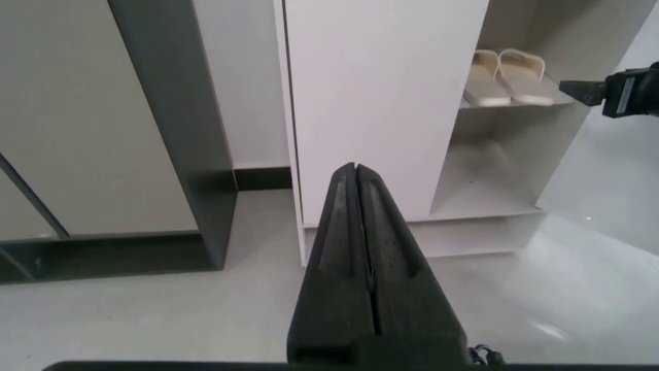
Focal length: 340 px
### Can you tell how far the surface at (45,82) is from the camera? Round it.
43 centimetres

### Please tell me the depth of the surface at (159,48) as seen from the camera. Round it.
47 centimetres

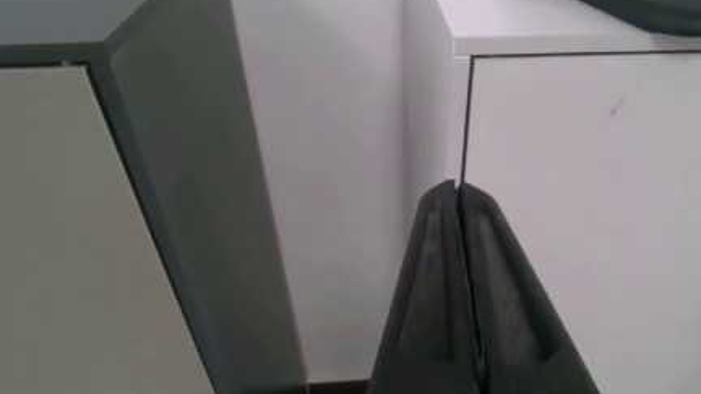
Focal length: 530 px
### Can you tell how far the surface at (619,38) is from the camera? Round it.
31 centimetres

### Please tell me the depth of the surface at (286,57) as seen from the camera. Round it.
61 centimetres

